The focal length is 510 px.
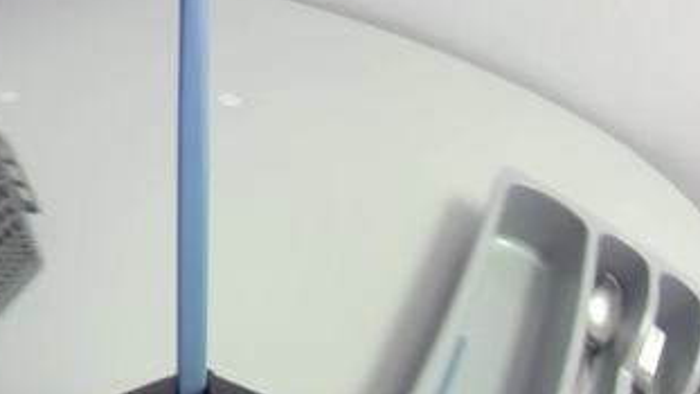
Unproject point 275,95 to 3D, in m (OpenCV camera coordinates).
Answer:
(-0.071, -0.102, 0.504)

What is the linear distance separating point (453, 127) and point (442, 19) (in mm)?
193

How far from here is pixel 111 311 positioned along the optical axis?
0.299 meters

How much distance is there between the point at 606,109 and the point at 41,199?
2.144ft

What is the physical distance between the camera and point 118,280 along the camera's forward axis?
318 millimetres

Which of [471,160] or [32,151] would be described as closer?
[32,151]

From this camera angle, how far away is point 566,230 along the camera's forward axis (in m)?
0.387

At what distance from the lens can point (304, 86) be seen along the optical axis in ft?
1.721

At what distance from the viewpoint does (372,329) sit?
0.336 metres

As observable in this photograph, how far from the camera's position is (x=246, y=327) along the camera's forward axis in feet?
1.035

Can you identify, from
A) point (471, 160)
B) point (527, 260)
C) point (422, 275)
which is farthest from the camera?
point (471, 160)

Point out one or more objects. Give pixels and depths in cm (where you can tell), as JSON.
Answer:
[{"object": "spoon", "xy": [604, 314], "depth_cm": 36.1}, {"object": "organizer", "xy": [514, 244], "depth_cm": 41.6}, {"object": "stick", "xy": [190, 142]}]

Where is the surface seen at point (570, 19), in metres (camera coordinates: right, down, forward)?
(0.283, -0.216, 0.564)

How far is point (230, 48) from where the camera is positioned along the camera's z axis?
0.558 metres

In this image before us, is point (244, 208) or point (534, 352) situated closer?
point (534, 352)

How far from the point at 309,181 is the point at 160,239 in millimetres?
133

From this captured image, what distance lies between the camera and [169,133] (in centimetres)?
43.4

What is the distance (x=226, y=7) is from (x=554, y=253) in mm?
498
